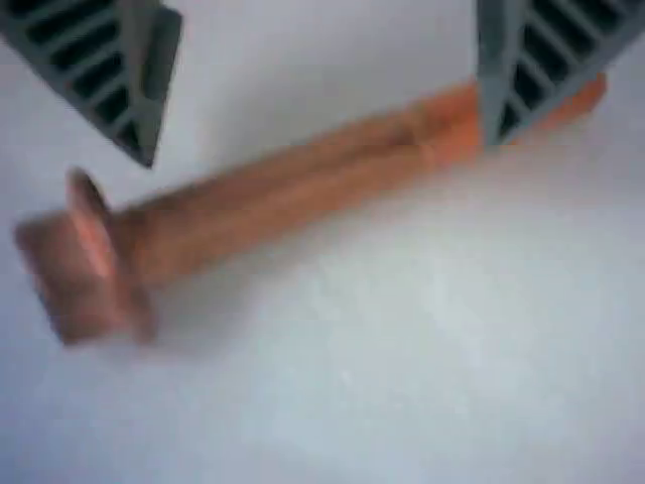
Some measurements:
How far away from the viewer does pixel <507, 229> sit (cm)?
14 centimetres.
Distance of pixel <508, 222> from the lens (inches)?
5 inches.
